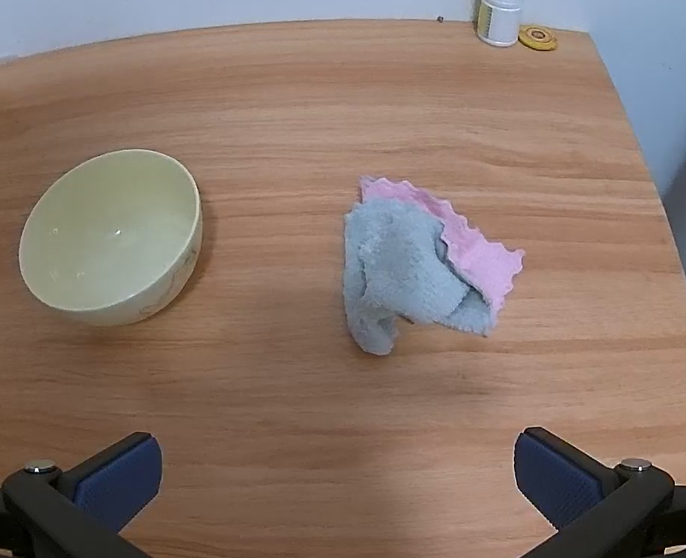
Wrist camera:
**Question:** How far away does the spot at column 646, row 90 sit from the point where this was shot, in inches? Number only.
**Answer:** 21.4

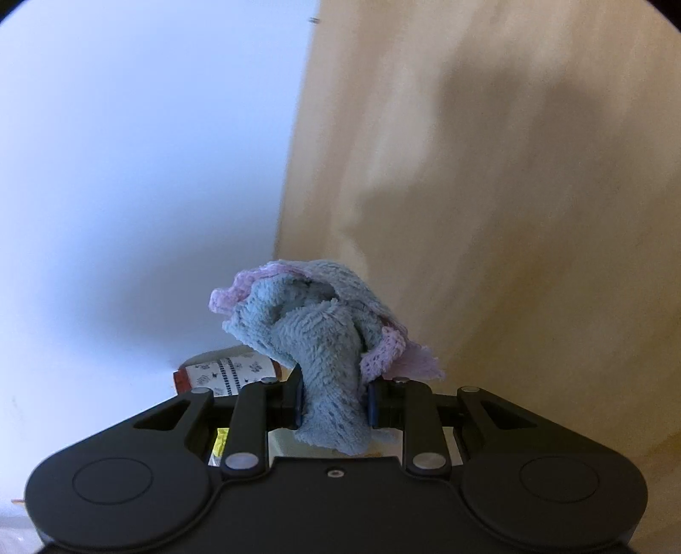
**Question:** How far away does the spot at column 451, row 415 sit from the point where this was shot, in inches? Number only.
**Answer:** 3.4

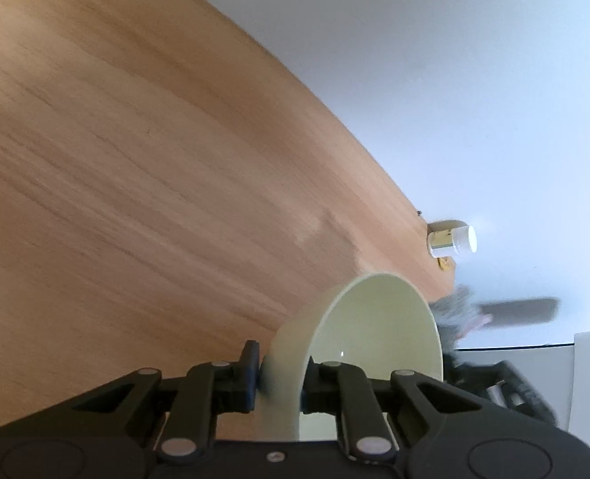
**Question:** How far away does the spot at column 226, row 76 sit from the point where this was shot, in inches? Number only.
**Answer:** 10.6

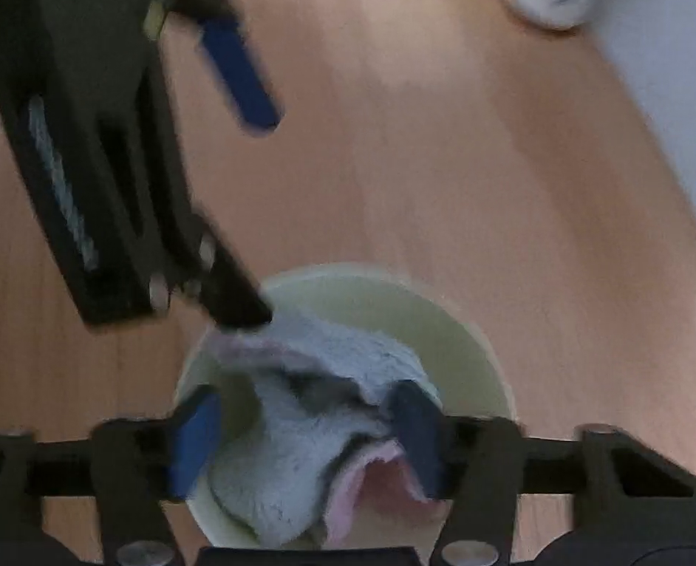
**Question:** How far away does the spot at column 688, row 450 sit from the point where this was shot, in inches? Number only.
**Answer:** 10.1

